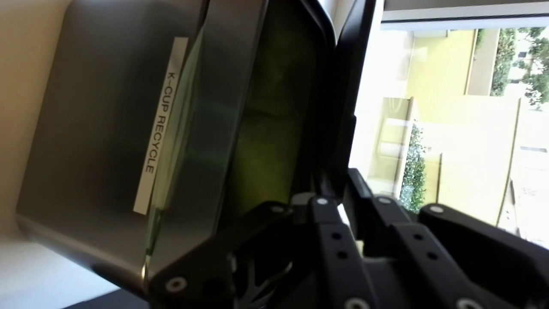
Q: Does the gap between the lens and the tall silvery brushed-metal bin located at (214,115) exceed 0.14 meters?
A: yes
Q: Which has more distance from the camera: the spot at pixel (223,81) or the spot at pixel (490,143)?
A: spot at pixel (490,143)
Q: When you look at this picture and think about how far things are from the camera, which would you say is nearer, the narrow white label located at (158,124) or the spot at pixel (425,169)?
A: narrow white label located at (158,124)
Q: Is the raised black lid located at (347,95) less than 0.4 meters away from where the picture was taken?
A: yes
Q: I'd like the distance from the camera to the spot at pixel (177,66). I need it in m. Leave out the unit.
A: 0.216
